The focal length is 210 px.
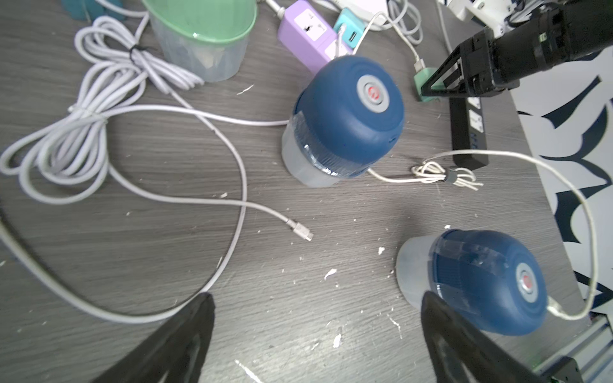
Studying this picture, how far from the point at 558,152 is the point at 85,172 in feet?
2.85

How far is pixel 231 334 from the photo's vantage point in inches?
7.12

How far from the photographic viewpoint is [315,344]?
207 mm

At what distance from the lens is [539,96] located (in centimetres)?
56.5

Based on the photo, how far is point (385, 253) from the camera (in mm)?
269

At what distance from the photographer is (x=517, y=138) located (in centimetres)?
51.8

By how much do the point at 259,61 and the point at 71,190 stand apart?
212 millimetres

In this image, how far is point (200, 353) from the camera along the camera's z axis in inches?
3.42

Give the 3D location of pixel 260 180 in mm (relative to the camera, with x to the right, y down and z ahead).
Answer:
(-54, -4, 225)

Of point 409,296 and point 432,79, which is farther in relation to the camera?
point 432,79

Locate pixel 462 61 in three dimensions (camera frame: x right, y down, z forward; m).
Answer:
(0.202, -0.154, 0.287)

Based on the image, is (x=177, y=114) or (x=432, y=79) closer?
(x=177, y=114)

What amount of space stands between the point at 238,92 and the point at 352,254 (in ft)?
0.71

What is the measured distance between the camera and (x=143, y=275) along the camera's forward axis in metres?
0.17

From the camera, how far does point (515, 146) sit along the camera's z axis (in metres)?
0.50

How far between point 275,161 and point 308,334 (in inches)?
6.57
